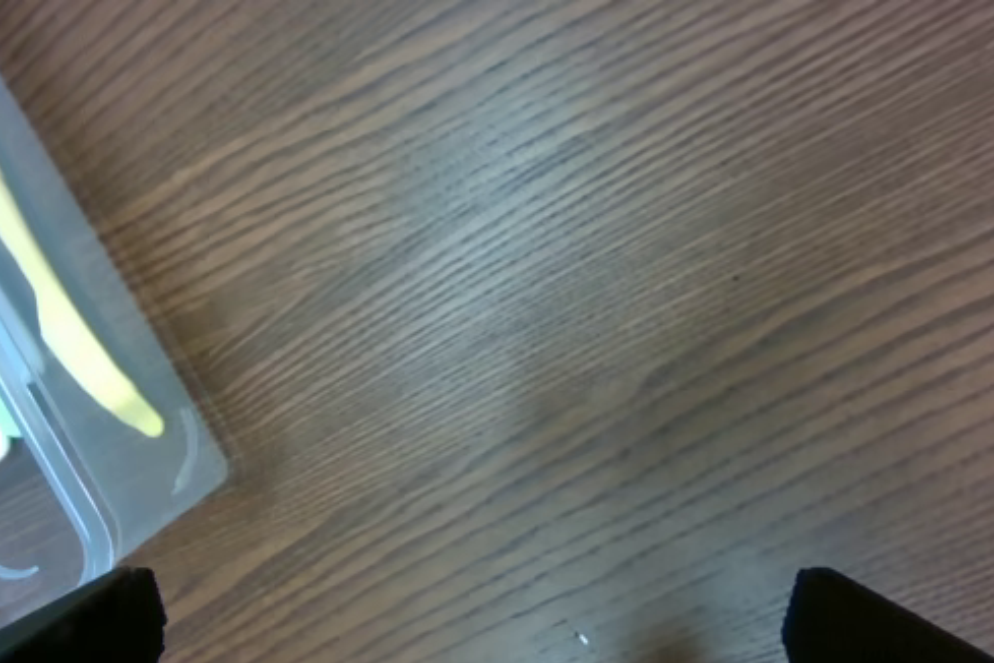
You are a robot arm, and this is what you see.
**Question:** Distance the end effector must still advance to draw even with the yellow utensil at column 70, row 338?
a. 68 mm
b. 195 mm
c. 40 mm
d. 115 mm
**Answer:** b

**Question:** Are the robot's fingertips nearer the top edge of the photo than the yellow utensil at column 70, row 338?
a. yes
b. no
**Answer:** b

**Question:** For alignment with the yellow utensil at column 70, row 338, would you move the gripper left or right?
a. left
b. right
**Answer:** a

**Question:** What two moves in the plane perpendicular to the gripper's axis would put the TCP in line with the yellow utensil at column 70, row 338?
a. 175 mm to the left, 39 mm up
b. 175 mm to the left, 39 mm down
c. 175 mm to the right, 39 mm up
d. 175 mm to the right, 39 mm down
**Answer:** b

